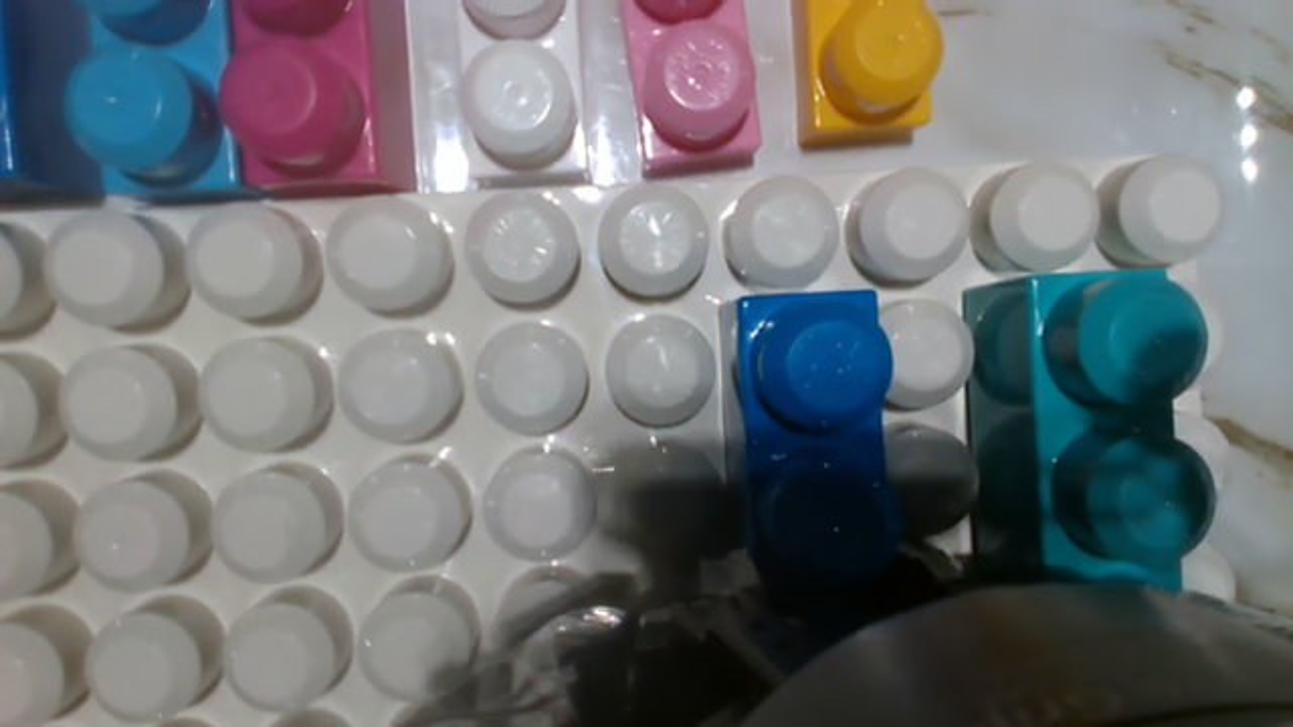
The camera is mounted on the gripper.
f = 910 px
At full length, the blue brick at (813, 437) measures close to 60 millimeters.
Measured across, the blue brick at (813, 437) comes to 29 millimeters.
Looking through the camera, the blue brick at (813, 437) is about 191 millimeters away.
